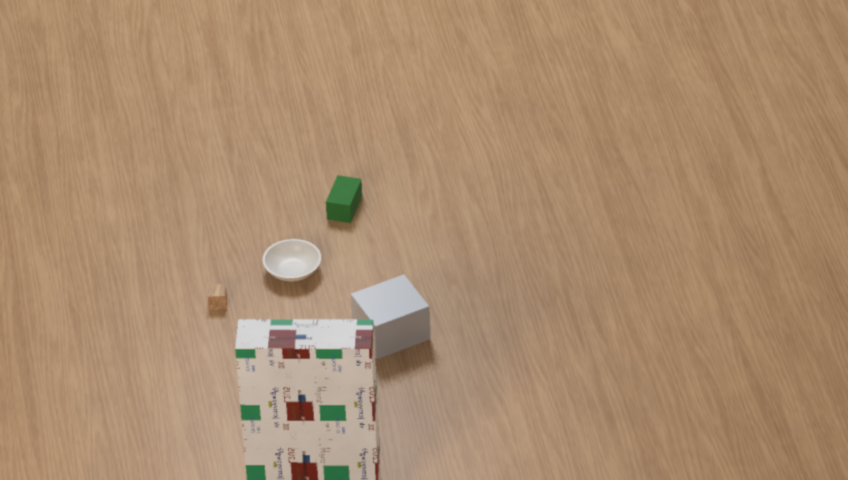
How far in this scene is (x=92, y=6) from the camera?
17.186ft

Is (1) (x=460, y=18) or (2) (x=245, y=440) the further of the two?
(1) (x=460, y=18)

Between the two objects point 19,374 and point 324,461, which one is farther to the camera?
point 19,374

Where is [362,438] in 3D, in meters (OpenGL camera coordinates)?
(-0.082, -0.264, -4.263)

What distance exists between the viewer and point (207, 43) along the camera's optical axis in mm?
5156

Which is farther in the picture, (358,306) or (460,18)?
(460,18)

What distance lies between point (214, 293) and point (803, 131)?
965 mm

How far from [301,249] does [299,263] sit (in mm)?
23

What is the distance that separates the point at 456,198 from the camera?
485.3 centimetres

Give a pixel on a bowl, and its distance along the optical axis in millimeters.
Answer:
(292, 259), 4752 millimeters

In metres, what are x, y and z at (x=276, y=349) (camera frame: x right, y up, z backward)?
(-0.191, -0.142, -4.161)

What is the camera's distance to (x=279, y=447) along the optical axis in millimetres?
4279

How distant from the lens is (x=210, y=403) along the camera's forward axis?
453.2 centimetres

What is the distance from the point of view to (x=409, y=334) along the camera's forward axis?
459.2cm

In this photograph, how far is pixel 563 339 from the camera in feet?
15.133

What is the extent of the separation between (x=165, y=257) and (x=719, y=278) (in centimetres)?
82.0

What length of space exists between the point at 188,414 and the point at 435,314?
0.400 m

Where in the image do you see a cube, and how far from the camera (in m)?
(217, 296), 4.664 m

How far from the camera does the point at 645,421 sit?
4.483 m
